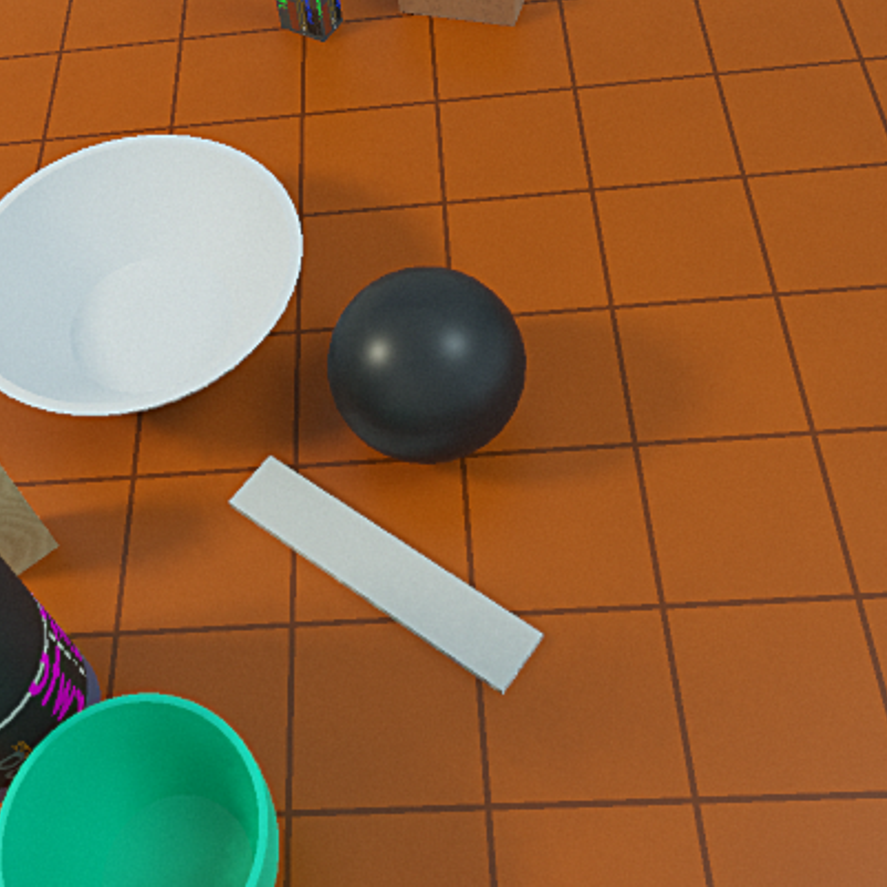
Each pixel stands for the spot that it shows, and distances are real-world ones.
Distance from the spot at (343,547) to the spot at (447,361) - 0.08 m
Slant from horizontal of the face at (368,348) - 37°
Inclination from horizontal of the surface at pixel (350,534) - 0°
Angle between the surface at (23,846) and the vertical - 3°
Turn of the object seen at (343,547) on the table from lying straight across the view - 36°
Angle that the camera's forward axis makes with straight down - 30°
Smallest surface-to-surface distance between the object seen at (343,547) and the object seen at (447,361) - 0.02 m
